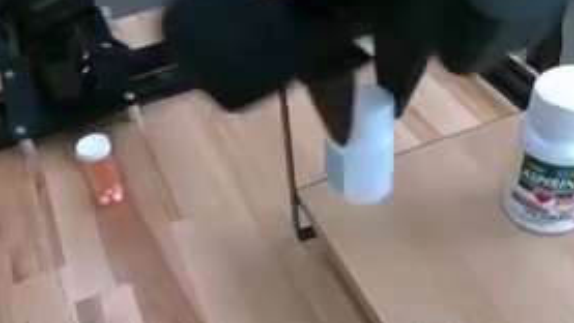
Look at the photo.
Q1. At what distance from the camera does the shelf located at (506, 317) appear (m)? Just the number.
A1. 0.390

Q2. Please verify whether the lens is less than 0.6 metres from the white bottle located at (560, 145).
A2. yes

Q3. Estimate the camera's range to the point at (320, 61). In m, please. Just the number.
A3. 0.292

Q4. How far apart are the point at (301, 154) and the shelf located at (506, 317) in real space, point to point (m)? Just the number.
A4. 0.243

Q5. In this picture, how far from the camera is the point at (394, 15) (m)? Just the number.
A5. 0.300

Q6. Depth estimate for the point at (299, 145), please. In m, please. Just the number.
A6. 0.592

Q7. Seen from the camera, which is farther off, the point at (251, 129) or the point at (133, 261)?
A7. point at (251, 129)

Q8. How far back from the lens is the point at (42, 295) (m)? Just the number.
A8. 0.480

